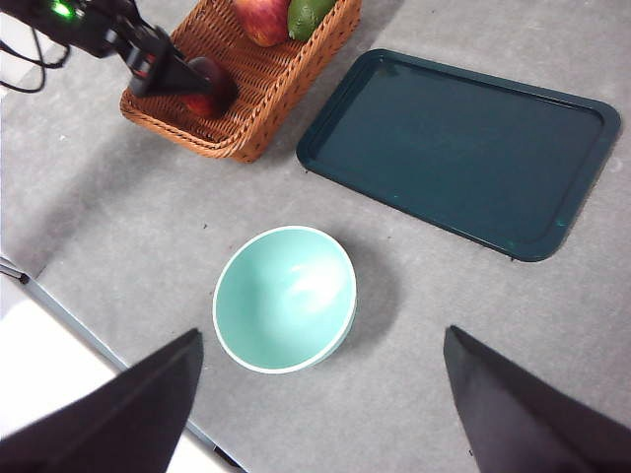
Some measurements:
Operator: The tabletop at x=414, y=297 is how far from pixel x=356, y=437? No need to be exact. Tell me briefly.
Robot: The distance of pixel x=356, y=437 from the tabletop at x=414, y=297 is about 12 centimetres.
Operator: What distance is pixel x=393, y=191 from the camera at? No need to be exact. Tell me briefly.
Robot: Looking through the camera, pixel x=393, y=191 is about 42 centimetres away.
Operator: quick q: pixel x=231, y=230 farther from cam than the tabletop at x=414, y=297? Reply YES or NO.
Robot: YES
